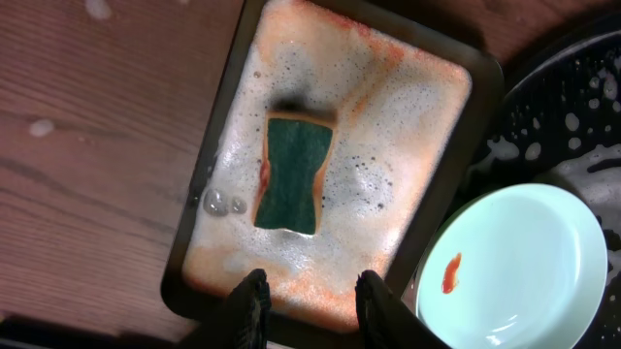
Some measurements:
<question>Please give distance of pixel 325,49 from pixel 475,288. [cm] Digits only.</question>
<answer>24.2</answer>
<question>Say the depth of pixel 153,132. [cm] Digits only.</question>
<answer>25.5</answer>
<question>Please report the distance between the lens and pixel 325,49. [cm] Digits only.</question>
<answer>24.0</answer>
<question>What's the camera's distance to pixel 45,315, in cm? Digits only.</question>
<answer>29.2</answer>
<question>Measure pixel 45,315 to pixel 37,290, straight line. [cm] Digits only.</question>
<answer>2.7</answer>
